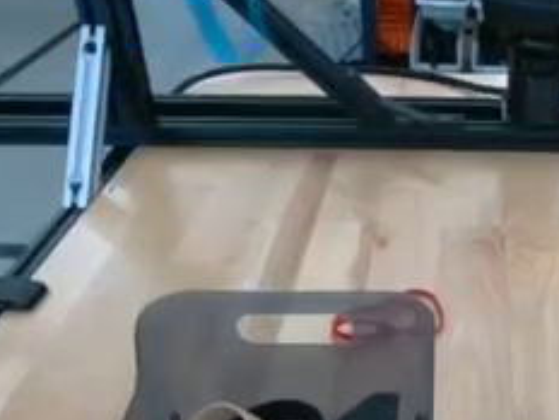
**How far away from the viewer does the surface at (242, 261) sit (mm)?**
558

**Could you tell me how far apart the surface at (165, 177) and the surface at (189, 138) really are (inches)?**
2.3

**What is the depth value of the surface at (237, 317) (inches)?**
15.2

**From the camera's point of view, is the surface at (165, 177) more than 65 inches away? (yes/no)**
no

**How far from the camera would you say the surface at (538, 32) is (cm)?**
61.3

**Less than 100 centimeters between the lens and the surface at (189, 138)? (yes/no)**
yes

